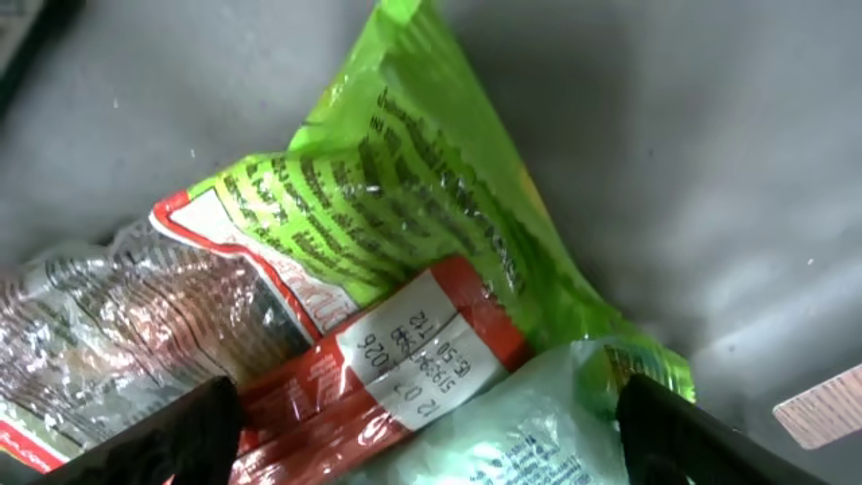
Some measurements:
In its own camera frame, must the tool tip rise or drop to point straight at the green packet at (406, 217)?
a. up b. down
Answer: a
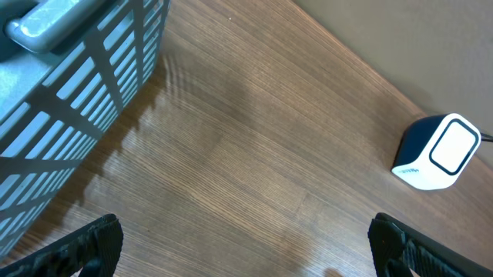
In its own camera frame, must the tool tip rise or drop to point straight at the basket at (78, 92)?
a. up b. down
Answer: a
